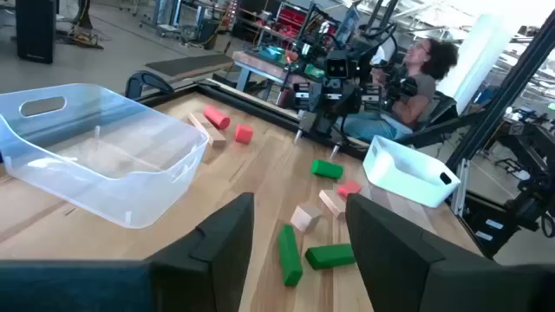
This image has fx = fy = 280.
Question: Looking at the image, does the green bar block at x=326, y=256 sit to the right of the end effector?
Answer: yep

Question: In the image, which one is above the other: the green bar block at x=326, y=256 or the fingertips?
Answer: the fingertips

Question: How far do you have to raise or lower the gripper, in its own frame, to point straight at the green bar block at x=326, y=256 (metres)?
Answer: down: 0.185 m

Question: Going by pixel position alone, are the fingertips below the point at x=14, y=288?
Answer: nope

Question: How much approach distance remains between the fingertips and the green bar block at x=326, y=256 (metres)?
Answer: about 0.197 m

